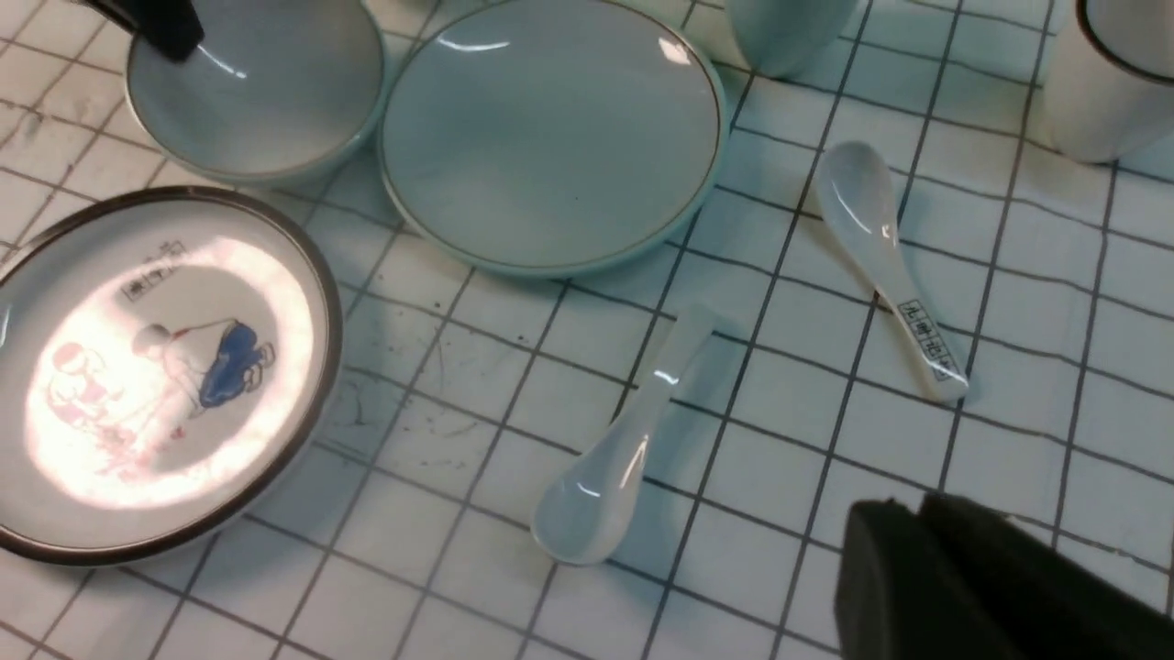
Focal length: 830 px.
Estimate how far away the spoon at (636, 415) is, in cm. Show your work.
Actual size ≈ 13.6 cm
Edges: (559, 561), (694, 307)
Size in the image = √((694 − 559)² + (561 − 307)²) = 288 px
Depth = focal length × actual size ÷ size in the image = 830 × 13.6 ÷ 288 = 39.2 cm
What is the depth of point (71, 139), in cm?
47.2
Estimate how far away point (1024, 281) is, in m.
0.408
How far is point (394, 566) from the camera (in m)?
0.364
